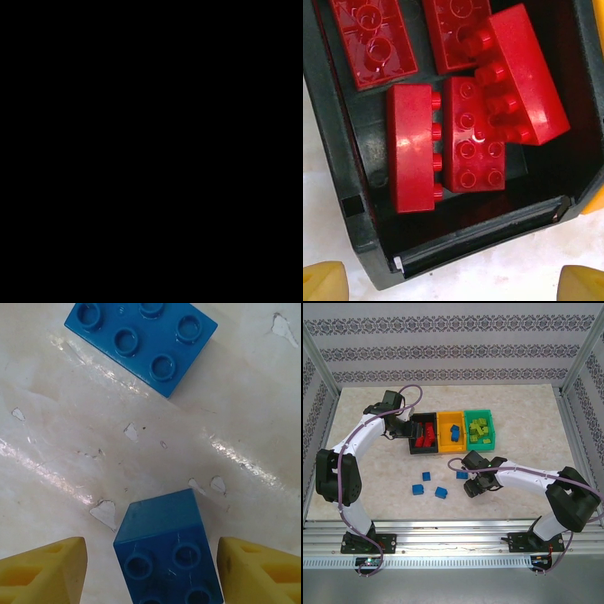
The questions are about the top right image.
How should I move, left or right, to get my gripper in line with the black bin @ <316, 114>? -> Left.
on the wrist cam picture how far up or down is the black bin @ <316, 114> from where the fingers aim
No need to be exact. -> Up: 31 mm.
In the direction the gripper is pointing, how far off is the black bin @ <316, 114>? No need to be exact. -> Roughly 45 mm.
